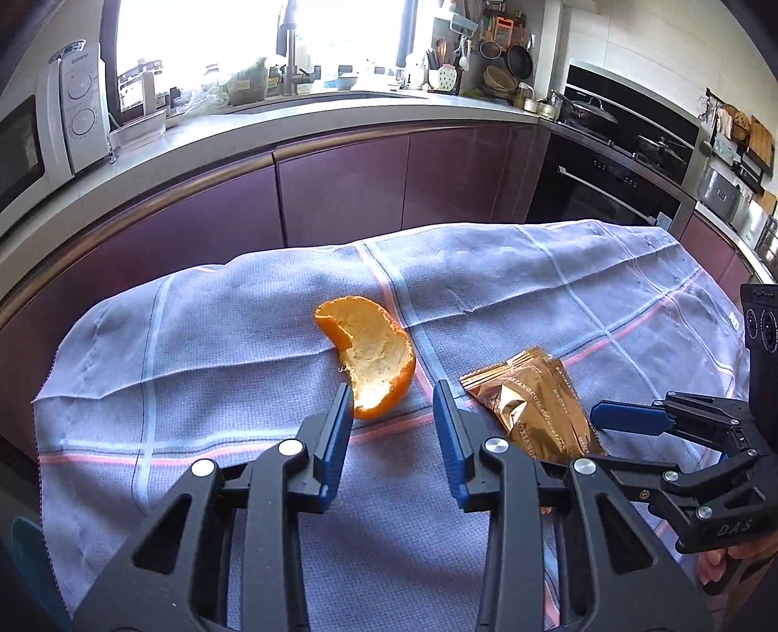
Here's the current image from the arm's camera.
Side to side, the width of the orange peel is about 0.04 metres.
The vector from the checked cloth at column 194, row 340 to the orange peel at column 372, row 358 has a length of 0.11 metres.
